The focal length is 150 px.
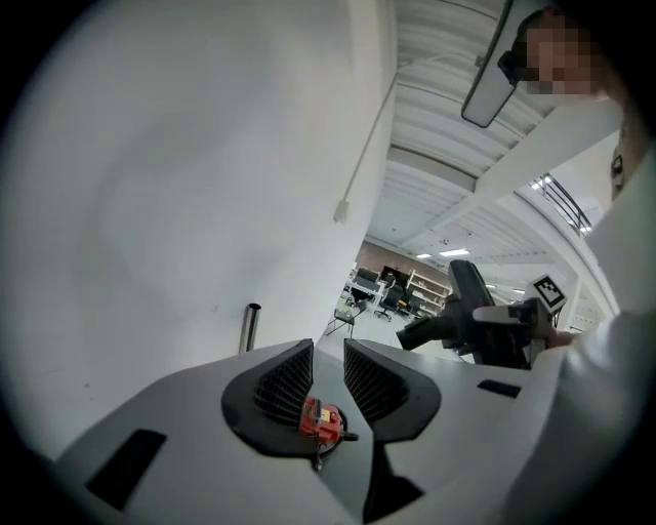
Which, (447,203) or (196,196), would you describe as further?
(447,203)

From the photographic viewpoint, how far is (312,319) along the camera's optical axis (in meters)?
1.188

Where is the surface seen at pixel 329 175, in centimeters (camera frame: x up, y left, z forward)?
(30.2, -0.4, 49.3)

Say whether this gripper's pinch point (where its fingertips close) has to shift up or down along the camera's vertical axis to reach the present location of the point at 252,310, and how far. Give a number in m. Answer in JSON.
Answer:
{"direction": "down", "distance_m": 0.065}

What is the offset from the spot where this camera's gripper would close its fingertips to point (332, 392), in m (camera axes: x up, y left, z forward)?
(-1.133, -0.032, 1.071)

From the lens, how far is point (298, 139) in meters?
0.280

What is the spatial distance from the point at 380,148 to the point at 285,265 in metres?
1.278

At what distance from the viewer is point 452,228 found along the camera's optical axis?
2.718m

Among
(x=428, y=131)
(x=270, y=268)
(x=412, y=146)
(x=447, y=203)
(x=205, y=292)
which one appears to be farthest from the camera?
(x=447, y=203)

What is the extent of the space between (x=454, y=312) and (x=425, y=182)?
8.083ft

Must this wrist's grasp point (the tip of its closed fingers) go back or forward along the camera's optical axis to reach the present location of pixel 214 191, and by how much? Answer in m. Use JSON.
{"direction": "forward", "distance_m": 0.067}

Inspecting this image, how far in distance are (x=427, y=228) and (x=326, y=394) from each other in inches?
143.96

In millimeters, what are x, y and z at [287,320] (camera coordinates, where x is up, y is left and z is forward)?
(-261, 185, 668)

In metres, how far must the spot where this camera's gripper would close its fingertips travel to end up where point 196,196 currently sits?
0.231

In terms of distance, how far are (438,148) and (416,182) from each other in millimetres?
802

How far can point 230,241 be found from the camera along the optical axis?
0.242 meters

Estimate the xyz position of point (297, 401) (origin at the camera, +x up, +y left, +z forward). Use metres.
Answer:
(-0.099, 0.022, 0.088)

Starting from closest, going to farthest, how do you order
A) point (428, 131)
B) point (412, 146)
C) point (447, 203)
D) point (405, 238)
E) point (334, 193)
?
point (334, 193)
point (428, 131)
point (412, 146)
point (447, 203)
point (405, 238)

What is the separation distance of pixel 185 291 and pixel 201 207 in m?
0.129

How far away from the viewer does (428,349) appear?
332.7 centimetres

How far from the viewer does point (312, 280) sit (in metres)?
0.788

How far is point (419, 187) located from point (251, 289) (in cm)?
273.4

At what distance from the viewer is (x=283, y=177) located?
30.0cm

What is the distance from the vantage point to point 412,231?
13.212ft

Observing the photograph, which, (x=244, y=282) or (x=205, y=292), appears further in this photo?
(x=244, y=282)

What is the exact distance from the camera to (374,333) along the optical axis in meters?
3.419

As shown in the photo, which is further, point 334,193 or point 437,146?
point 437,146
